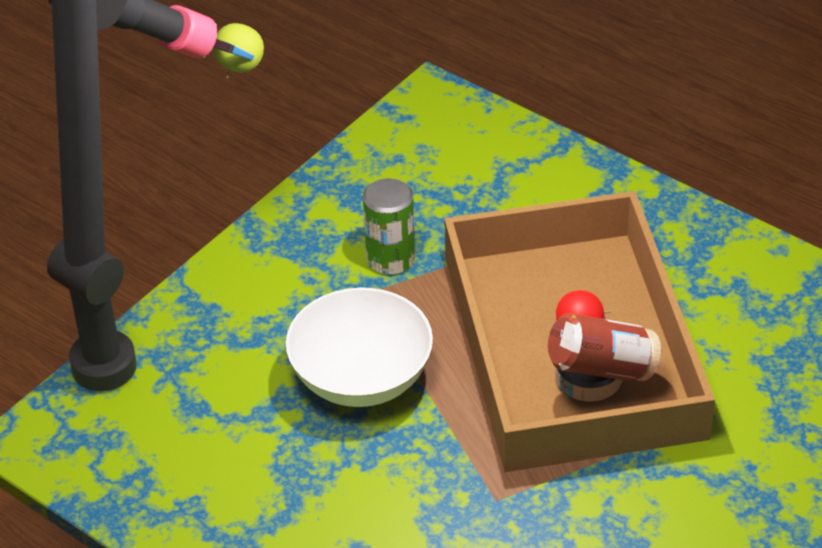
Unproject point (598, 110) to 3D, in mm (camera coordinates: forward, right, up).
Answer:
(4100, 373, 325)

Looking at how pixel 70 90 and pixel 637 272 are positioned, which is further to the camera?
pixel 637 272

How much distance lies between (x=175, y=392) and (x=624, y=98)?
174.5 cm

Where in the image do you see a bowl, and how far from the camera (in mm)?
(359, 346), 2659 mm

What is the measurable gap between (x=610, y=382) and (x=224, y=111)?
1.742 metres

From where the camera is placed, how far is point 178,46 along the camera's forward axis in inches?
97.12

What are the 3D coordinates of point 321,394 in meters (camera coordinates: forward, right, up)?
(2.543, -0.111, -0.149)

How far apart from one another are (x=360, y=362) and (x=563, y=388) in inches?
10.45

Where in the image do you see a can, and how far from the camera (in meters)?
[389,226], 2.691 meters

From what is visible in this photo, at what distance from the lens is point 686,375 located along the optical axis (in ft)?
8.452

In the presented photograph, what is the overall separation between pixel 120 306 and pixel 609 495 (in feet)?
4.899

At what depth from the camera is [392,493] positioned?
2.494m

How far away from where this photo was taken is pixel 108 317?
256.4cm

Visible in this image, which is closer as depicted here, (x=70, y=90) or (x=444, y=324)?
(x=70, y=90)

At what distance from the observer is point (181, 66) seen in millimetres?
4232

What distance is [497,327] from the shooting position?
268.1 centimetres

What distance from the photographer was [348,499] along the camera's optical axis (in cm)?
248.9

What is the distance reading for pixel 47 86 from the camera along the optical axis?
4.196 m

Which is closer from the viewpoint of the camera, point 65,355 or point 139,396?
point 139,396
